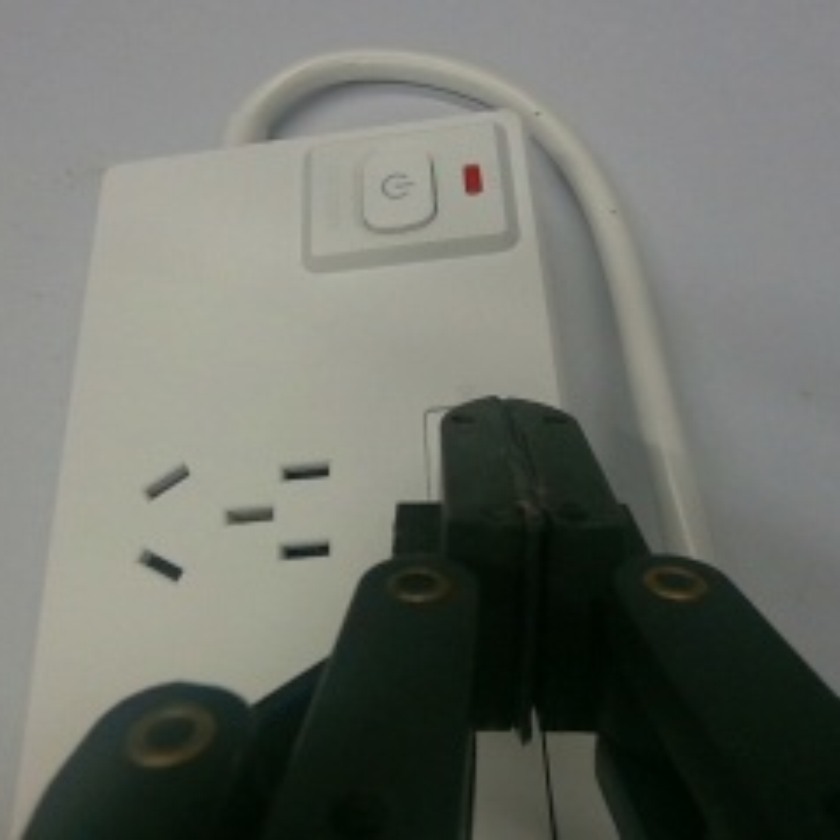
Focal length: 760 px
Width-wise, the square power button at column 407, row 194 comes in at 4 centimeters.
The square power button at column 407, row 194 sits 14 centimeters from the camera.
